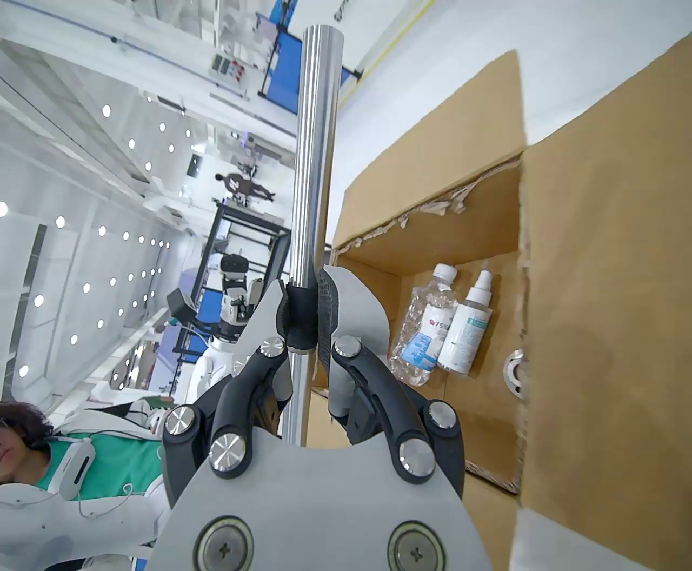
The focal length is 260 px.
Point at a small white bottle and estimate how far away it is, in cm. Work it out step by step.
Location: (472, 316)
Edge pixels: (451, 370), (489, 272)
Size in pixels = √((489 - 451)² + (370 - 272)²) = 105 px
Actual size ≈ 13.2 cm
Distance from the camera = focal length · actual size / size in pixels = 260 · 13.2 / 105 = 32.7 cm
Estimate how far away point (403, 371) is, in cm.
37.3
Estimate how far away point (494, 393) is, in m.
0.293
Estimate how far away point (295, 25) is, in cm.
287.5
